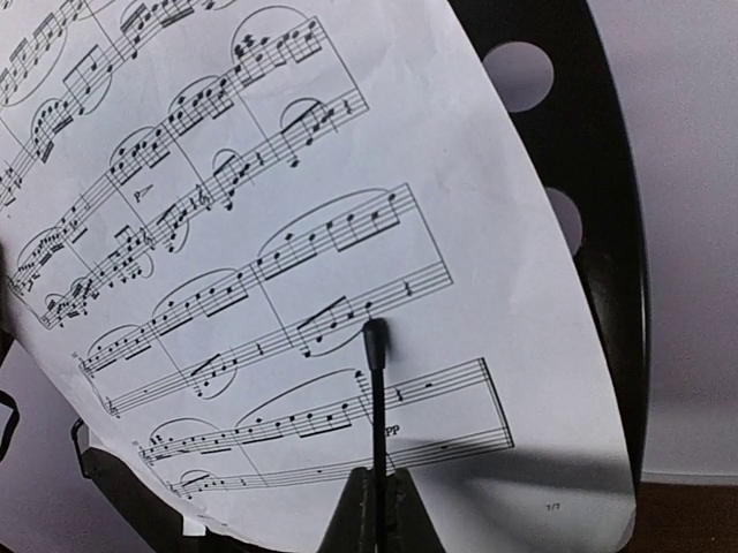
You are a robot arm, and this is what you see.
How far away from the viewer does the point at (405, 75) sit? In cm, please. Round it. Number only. 9
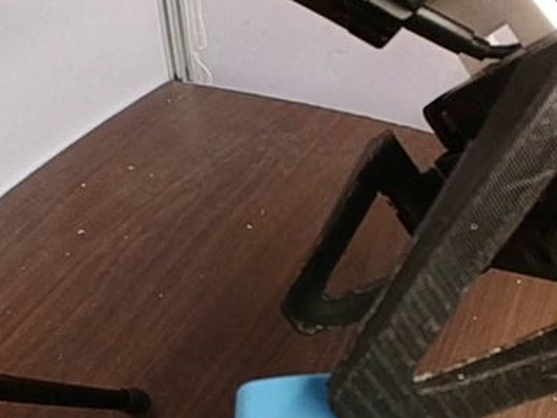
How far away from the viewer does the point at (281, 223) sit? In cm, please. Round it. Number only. 45
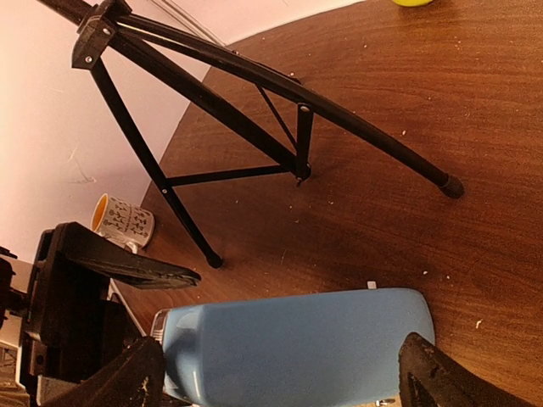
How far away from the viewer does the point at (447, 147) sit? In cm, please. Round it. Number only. 25
